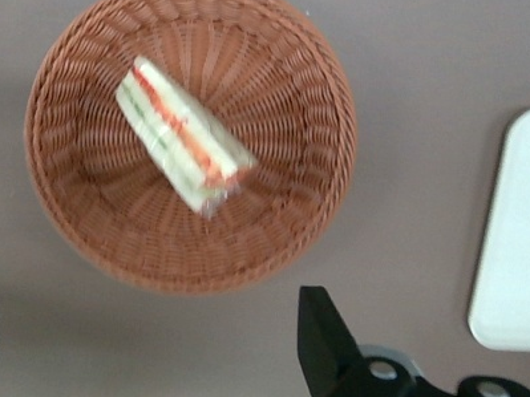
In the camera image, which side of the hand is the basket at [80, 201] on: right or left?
left
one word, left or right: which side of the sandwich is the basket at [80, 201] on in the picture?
left
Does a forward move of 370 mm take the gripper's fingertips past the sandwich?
yes
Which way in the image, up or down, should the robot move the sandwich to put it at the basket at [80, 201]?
down
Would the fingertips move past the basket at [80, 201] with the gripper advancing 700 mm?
yes
